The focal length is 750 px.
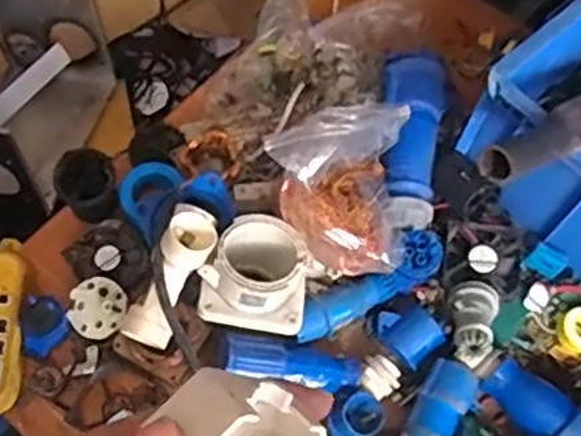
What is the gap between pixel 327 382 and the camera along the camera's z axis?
29.83 inches

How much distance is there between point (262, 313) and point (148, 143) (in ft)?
0.866

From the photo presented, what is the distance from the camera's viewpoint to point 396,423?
800mm

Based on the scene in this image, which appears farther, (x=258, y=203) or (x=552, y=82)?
(x=552, y=82)

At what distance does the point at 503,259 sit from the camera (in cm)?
84.2

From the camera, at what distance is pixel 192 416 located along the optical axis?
22.0 centimetres

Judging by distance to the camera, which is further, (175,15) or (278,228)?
(175,15)

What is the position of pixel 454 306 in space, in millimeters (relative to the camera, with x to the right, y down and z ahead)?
(167, 92, 787)

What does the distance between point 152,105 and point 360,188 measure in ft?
2.132

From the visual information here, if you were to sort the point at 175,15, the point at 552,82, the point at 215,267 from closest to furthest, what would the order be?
the point at 215,267 → the point at 552,82 → the point at 175,15

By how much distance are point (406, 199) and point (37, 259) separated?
1.379 feet

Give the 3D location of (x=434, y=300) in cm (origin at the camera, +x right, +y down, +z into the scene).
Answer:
(15.4, 9.0, 82.7)

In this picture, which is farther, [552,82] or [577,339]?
[552,82]

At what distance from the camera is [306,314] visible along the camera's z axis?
0.787 metres

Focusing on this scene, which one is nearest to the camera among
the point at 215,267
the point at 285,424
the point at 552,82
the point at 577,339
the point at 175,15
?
the point at 285,424

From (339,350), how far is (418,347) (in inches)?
3.32

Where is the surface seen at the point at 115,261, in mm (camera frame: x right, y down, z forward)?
(-197, 49, 831)

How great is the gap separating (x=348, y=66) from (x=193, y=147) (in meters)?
0.237

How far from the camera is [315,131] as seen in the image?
698 millimetres

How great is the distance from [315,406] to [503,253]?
63.0 centimetres

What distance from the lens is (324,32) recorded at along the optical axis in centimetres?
98.9

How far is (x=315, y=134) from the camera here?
2.283 feet

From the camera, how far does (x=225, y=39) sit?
4.555ft
